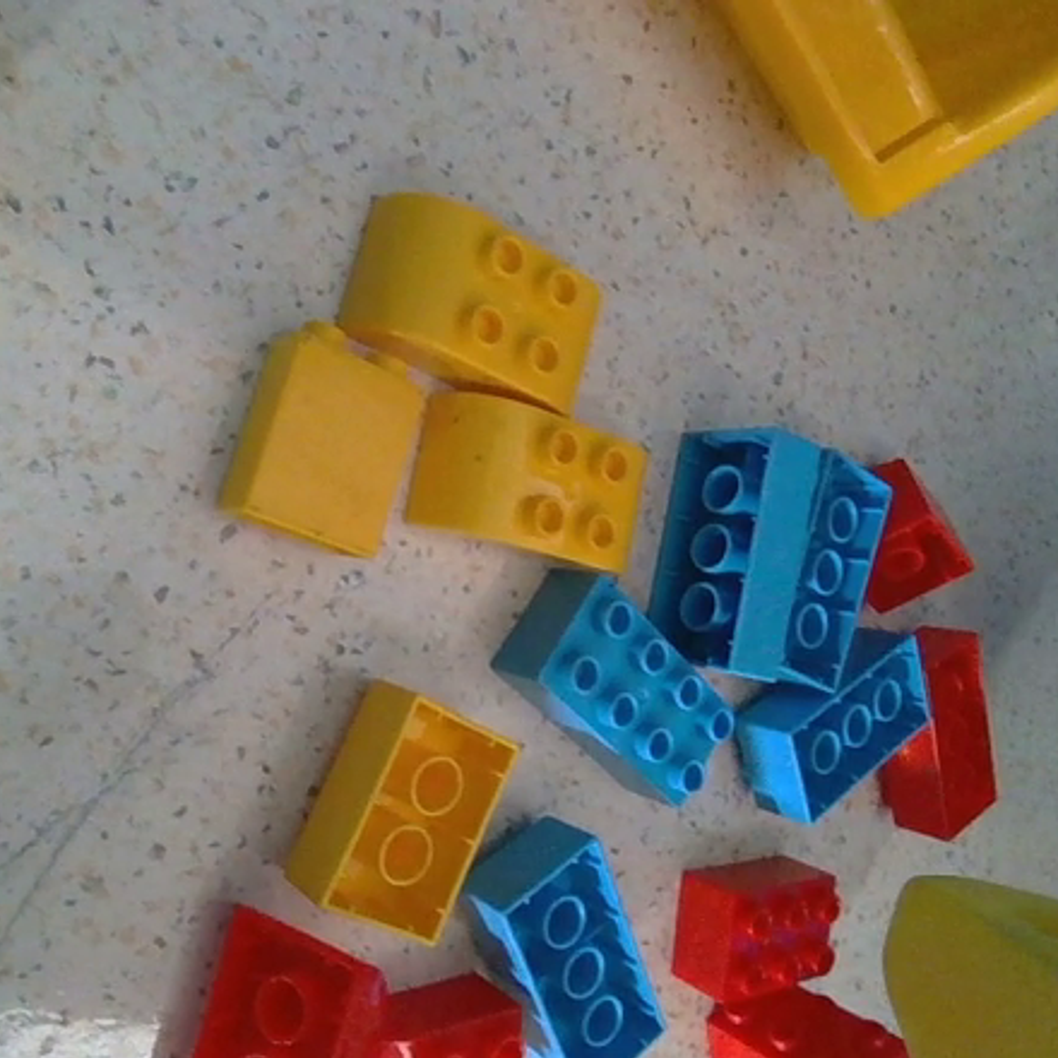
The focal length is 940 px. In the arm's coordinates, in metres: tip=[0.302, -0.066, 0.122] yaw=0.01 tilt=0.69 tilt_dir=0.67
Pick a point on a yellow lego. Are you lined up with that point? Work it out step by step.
Yellow lego: at (388, 842)
Where the gripper would land, going straight down: (116, 714)
Offset right in the picture ~ 0.051 m
Offset up in the picture ~ -0.029 m
Picture right, in the arm's axes = (cos(yaw), sin(yaw)) = (cos(0.01), sin(0.01)) = (1.000, 0.010)
Picture up, in the arm's axes = (-sin(yaw), cos(yaw)) = (-0.010, 1.000)
Move = offset right * picture right + offset up * picture up = 0.051 * (1.000, 0.010) + (-0.029) * (-0.010, 1.000) = (0.051, -0.028) m
Target = tip + move = (0.302, -0.066) + (0.051, -0.028) = (0.353, -0.094) m
Length of the move = sqrt(0.051**2 + (-0.028)**2) = 0.058 m
Lined up (within 0.02 m)? 0.058 >= 0.02, so no
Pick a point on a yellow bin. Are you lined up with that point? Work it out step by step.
Yellow bin: at (900, 90)
Where the gripper would land, going straight down: (116, 714)
Offset right in the picture ~ 0.184 m
Offset up in the picture ~ 0.147 m
Picture right, in the arm's axes = (cos(yaw), sin(yaw)) = (cos(0.01), sin(0.01)) = (1.000, 0.010)
Picture up, in the arm's axes = (-sin(yaw), cos(yaw)) = (-0.010, 1.000)
Move = offset right * picture right + offset up * picture up = 0.184 * (1.000, 0.010) + 0.147 * (-0.010, 1.000) = (0.183, 0.149) m
Target = tip + move = (0.302, -0.066) + (0.183, 0.149) = (0.485, 0.083) m
Length of the move = sqrt(0.183**2 + 0.149**2) = 0.236 m
Lined up (within 0.02 m)? 0.236 >= 0.02, so no
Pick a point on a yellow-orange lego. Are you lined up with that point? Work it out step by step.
Yellow-orange lego: at (515, 474)
Where the gripper would land, going straight down: (116, 714)
Offset right in the picture ~ 0.083 m
Offset up in the picture ~ 0.049 m
Picture right, in the arm's axes = (cos(yaw), sin(yaw)) = (cos(0.01), sin(0.01)) = (1.000, 0.010)
Picture up, in the arm's axes = (-sin(yaw), cos(yaw)) = (-0.010, 1.000)
Move = offset right * picture right + offset up * picture up = 0.083 * (1.000, 0.010) + 0.049 * (-0.010, 1.000) = (0.083, 0.050) m
Target = tip + move = (0.302, -0.066) + (0.083, 0.050) = (0.385, -0.016) m
Length of the move = sqrt(0.083**2 + 0.050**2) = 0.097 m
Lined up (within 0.02 m)? 0.097 >= 0.02, so no
